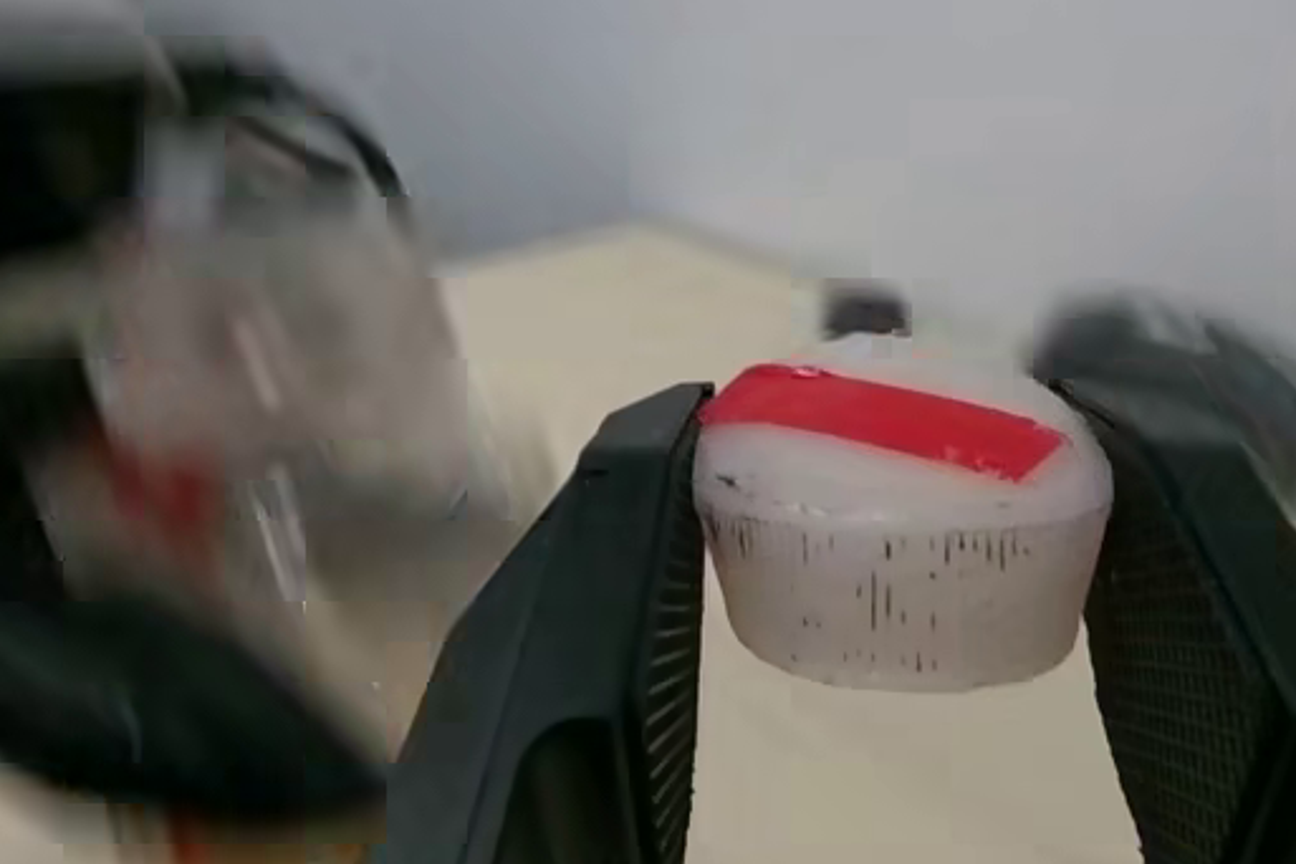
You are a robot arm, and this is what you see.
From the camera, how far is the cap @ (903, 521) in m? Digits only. 0.074
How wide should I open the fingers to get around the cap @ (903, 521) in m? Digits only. 0.032
